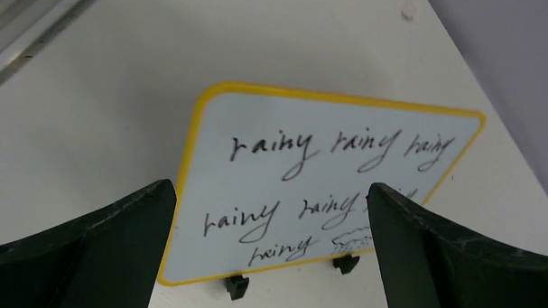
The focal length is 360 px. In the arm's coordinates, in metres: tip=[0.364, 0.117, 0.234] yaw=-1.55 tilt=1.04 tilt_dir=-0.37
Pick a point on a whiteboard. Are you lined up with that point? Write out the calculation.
Whiteboard: at (282, 163)
Going straight down, the gripper lands at: (186, 178)
Offset right in the picture ~ 0.071 m
Offset up in the picture ~ 0.011 m
Picture right, in the arm's axes = (cos(yaw), sin(yaw)) = (cos(-1.55), sin(-1.55)) = (0.021, -1.000)
Picture up, in the arm's axes = (-sin(yaw), cos(yaw)) = (1.000, 0.021)
Move = offset right * picture right + offset up * picture up = 0.071 * (0.021, -1.000) + 0.011 * (1.000, 0.021) = (0.012, -0.071) m
Target = tip + move = (0.364, 0.117) + (0.012, -0.071) = (0.376, 0.046) m
Distance to move = sqrt(0.012**2 + (-0.071)**2) = 0.072 m
Lined up (within 0.02 m)? 0.072 >= 0.02, so no
